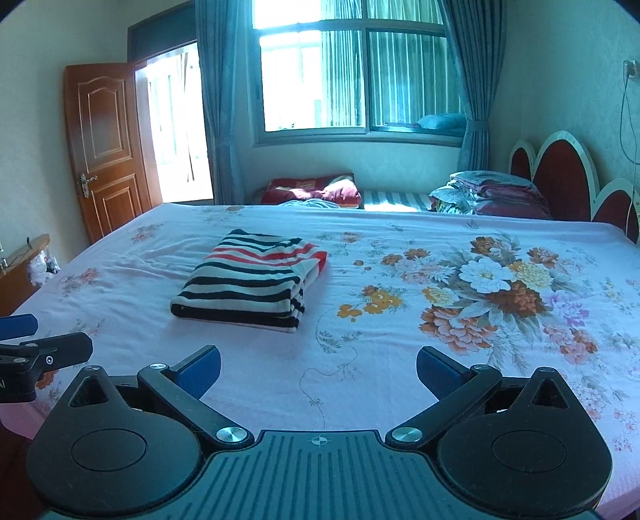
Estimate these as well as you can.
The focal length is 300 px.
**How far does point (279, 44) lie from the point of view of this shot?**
roughly 1.80m

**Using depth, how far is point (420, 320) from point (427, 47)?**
roughly 2.30m

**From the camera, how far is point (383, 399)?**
roughly 0.32m

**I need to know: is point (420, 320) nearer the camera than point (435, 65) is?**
yes

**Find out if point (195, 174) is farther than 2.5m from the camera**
yes

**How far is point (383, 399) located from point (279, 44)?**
roughly 2.49m

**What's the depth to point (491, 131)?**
roughly 1.78m

